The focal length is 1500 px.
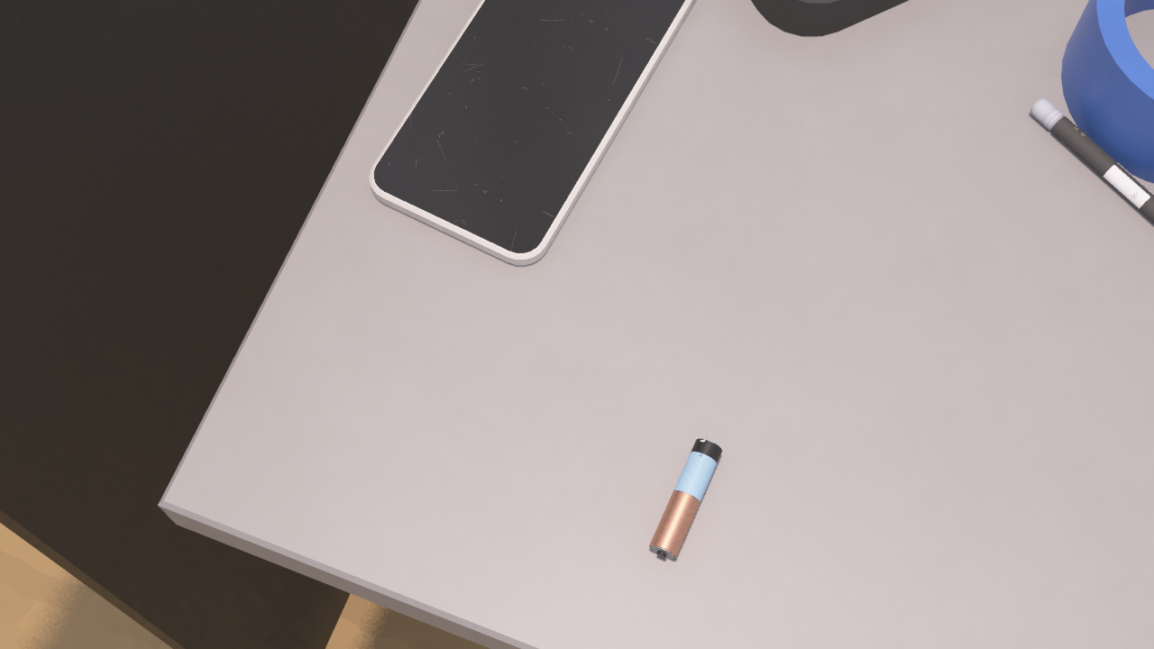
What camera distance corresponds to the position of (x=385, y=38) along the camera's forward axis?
0.92 metres

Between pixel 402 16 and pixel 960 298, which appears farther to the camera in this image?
pixel 402 16

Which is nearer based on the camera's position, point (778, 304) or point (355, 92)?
point (778, 304)

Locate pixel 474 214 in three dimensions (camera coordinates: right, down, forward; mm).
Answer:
(-40, -43, 583)

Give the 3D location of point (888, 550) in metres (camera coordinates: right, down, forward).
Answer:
(0.112, 0.081, 0.537)

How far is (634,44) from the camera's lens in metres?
0.61

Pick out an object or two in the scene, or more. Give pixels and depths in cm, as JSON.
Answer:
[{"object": "battery", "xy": [685, 498], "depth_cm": 53.4}]

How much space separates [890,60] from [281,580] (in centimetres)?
66.7

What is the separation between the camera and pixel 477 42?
61.4 centimetres

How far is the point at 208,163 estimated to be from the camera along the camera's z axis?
745 mm

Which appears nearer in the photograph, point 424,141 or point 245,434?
point 245,434

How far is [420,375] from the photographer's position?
0.57 meters

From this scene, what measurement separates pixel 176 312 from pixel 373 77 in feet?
0.76

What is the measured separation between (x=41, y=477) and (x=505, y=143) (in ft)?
0.90

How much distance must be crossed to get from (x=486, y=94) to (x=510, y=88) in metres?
0.01

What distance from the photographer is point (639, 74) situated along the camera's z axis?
607 mm

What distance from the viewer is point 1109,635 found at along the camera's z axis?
1.717ft

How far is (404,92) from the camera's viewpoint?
0.61 metres
